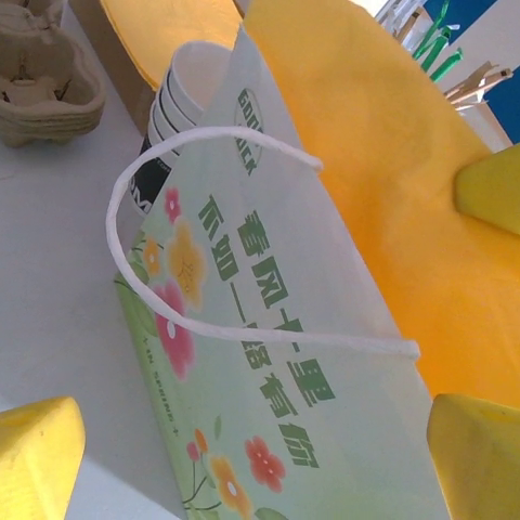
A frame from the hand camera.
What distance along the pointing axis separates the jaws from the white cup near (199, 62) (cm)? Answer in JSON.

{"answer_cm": 28.2}

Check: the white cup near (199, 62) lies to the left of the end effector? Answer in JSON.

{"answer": true}

